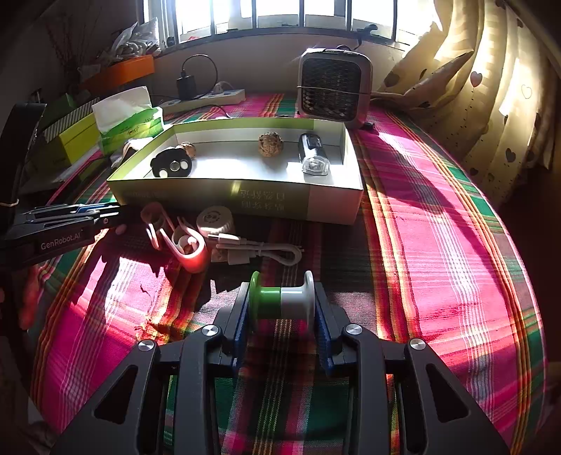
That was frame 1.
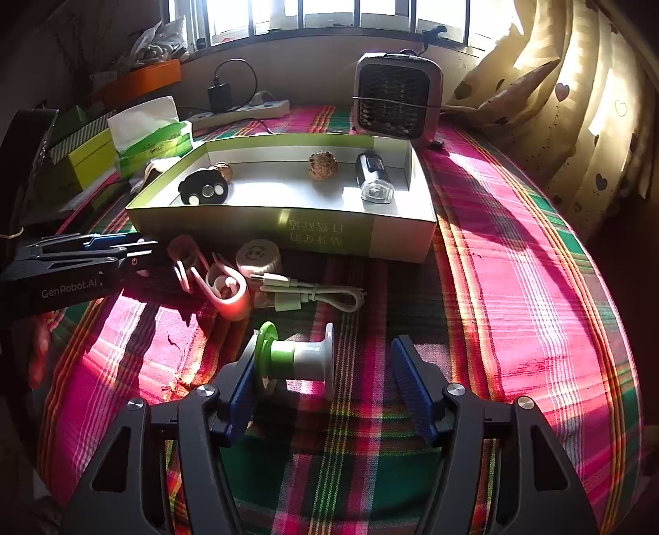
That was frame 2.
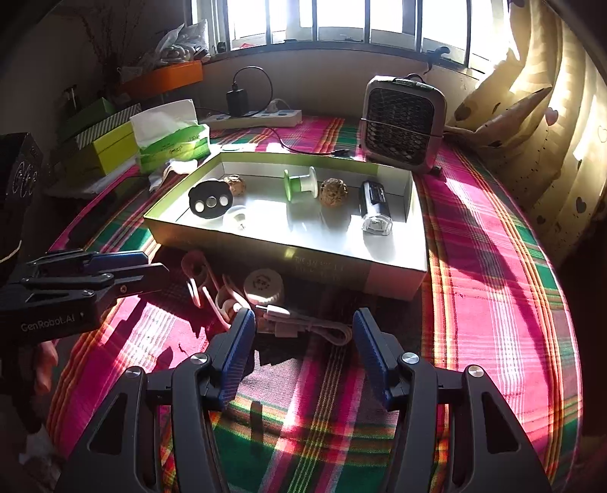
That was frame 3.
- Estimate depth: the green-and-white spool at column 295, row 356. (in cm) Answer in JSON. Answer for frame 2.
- {"value_cm": 9.8}
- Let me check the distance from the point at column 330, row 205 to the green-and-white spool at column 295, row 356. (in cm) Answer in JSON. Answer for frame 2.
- {"value_cm": 14.0}
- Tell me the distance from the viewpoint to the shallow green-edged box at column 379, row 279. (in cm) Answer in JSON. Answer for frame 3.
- {"value_cm": 14.6}
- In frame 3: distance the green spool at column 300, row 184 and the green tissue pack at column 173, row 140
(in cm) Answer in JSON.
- {"value_cm": 28.5}
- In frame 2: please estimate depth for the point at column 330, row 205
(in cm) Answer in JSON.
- {"value_cm": 20.4}
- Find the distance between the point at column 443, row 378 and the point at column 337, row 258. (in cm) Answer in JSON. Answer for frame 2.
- {"value_cm": 10.6}
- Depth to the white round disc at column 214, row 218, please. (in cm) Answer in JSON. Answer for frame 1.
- {"value_cm": 14.9}
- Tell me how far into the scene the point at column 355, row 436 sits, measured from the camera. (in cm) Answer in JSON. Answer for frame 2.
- {"value_cm": 9.6}
